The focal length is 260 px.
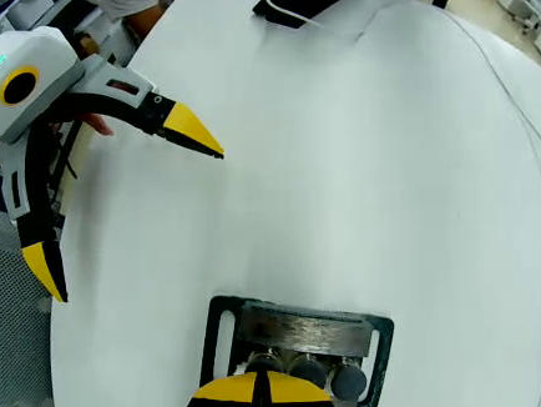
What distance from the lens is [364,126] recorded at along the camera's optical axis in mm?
222

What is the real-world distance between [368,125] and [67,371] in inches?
14.86

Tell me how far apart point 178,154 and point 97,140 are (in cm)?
11.5

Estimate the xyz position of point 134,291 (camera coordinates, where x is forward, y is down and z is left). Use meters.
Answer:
(0.188, 0.069, 0.113)

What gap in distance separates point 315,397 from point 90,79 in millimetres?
223

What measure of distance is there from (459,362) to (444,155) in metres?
0.185

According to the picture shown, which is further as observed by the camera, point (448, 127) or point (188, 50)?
point (188, 50)

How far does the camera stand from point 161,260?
195 millimetres

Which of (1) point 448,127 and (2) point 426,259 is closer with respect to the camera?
(2) point 426,259

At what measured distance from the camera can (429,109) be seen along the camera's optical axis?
227 millimetres

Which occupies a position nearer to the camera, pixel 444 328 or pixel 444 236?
pixel 444 328

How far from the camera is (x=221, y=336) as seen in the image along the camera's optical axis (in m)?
0.171

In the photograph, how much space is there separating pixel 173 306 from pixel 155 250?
49mm

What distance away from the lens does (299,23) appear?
277 mm

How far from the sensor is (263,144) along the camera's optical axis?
0.728 ft

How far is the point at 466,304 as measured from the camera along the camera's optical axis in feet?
0.543

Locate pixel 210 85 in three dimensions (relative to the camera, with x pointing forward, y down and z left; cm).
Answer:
(25.2, -12.5, 6.0)

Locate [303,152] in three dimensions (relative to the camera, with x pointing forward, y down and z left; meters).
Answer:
(0.217, -0.042, -0.027)

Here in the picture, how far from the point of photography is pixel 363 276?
0.181 m

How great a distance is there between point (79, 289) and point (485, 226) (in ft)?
1.266

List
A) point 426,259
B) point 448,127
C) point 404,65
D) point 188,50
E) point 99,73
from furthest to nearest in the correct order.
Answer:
point 188,50 → point 404,65 → point 448,127 → point 426,259 → point 99,73

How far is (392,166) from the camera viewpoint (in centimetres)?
20.8

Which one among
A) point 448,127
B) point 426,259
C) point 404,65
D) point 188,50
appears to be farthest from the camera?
point 188,50
